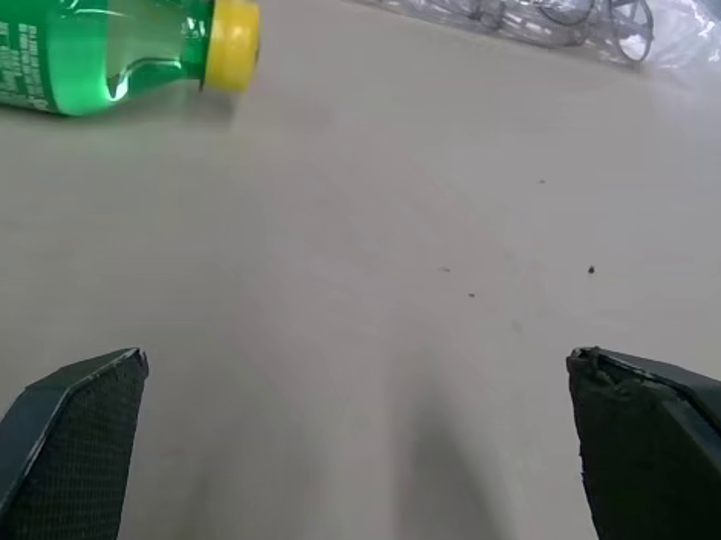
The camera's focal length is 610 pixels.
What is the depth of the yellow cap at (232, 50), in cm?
18.5
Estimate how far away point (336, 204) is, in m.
0.193
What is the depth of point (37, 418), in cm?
7.0
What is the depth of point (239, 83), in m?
0.196
